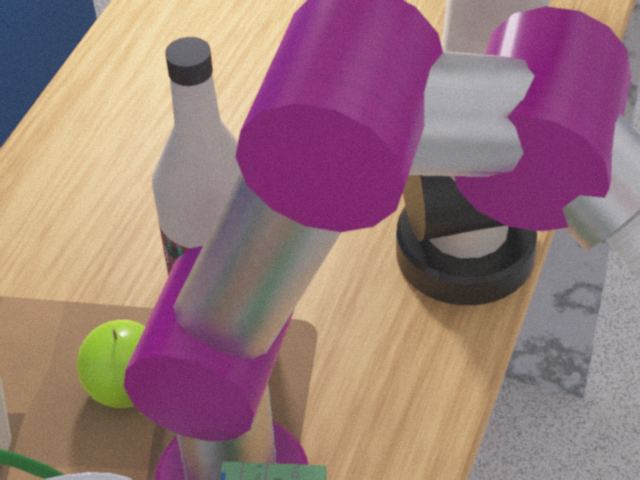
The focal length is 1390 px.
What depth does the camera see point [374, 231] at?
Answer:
119.8 centimetres
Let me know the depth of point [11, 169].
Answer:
126.6 centimetres
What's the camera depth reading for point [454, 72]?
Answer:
70.6 centimetres
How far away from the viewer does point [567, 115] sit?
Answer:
71.8 centimetres
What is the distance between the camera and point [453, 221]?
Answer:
107.3 centimetres
